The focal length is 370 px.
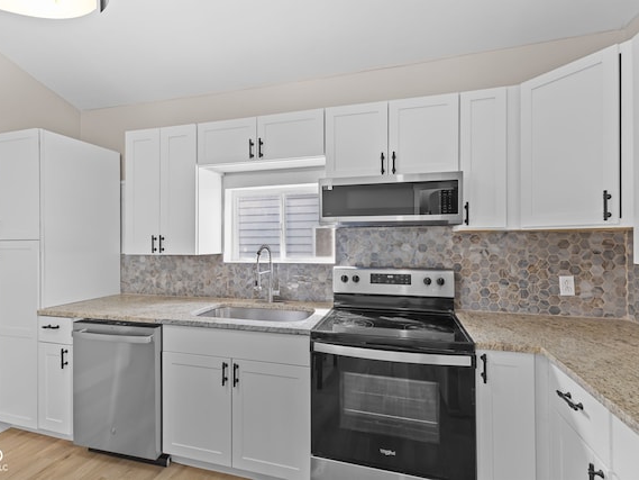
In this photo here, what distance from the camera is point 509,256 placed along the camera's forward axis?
2.29 m

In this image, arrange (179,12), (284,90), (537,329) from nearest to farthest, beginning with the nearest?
(537,329) → (179,12) → (284,90)

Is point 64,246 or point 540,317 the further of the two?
point 64,246

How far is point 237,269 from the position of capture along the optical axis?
2.88 metres

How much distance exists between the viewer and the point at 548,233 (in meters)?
2.22

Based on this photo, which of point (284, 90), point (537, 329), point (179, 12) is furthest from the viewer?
point (284, 90)

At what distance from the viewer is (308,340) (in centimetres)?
192

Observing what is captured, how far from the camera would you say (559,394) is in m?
1.40

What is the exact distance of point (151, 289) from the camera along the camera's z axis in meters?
3.08

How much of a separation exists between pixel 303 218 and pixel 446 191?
112cm

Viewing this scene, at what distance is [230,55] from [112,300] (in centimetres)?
201

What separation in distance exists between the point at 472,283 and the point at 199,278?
2.04m

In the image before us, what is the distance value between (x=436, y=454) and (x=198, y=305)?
1751 mm

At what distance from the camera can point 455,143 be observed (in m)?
2.08

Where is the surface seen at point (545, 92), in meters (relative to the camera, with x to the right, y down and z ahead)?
(1.14, -0.74, 1.86)

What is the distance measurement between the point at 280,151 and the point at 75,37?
1622 mm

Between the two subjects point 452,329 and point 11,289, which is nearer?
point 452,329

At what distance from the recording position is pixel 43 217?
96.9 inches

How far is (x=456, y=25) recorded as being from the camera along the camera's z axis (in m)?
2.15

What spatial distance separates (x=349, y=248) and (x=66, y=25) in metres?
2.39

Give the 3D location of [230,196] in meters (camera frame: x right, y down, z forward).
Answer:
(-0.71, -0.35, 2.91)

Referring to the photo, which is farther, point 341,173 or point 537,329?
point 341,173

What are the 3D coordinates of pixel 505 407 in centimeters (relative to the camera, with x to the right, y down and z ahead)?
(83, 74, 164)
